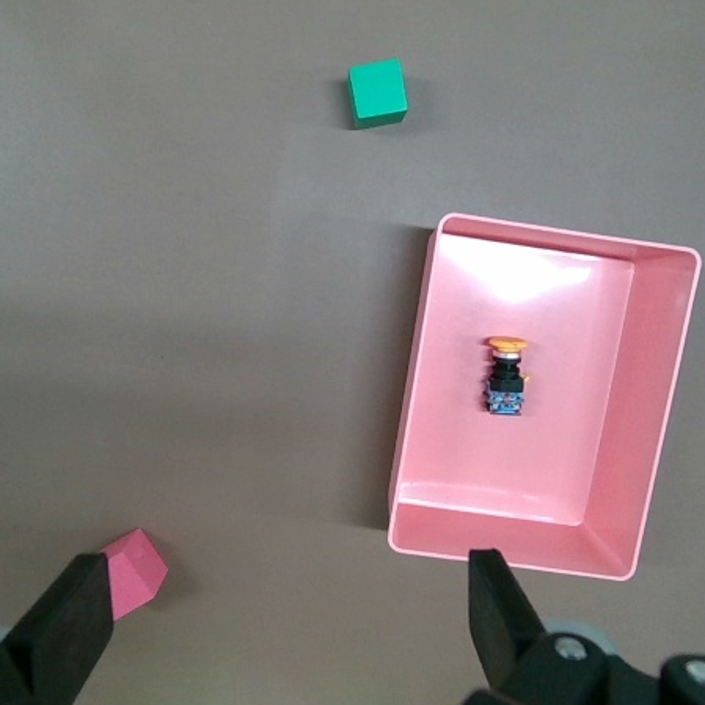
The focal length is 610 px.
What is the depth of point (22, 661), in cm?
11.1
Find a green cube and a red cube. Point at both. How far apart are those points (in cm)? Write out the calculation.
Green cube: at (376, 94), depth ≈ 57.4 cm
Red cube: at (131, 570), depth ≈ 61.6 cm
Difference in the image plane ≈ 52.9 cm
Depth difference = 61.6 - 57.4 = 4.2 cm
Total distance = √(difference in the image plane² + depth difference²) = √(52.9² + 4.2²) = 53.1 cm
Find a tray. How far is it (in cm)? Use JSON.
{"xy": [410, 383], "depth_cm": 61.4}
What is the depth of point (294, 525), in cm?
67.9
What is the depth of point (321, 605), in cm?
69.1
